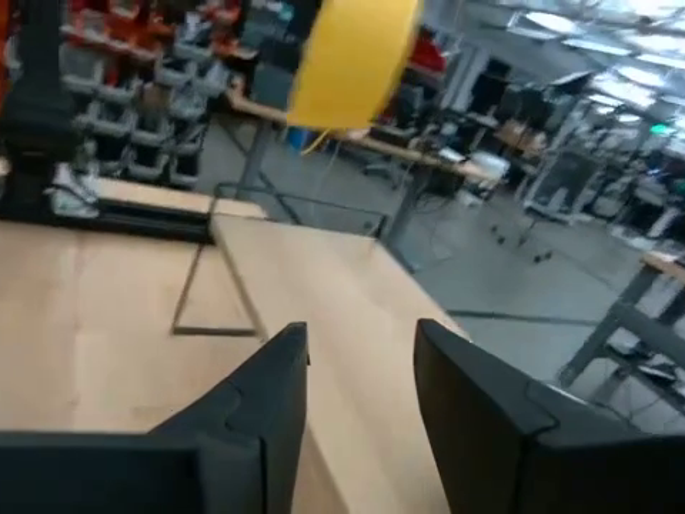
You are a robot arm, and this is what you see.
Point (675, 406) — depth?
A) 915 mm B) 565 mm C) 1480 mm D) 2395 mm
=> D) 2395 mm
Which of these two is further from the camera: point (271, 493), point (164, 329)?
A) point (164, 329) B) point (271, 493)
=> A) point (164, 329)
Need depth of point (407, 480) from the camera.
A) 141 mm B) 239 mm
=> B) 239 mm
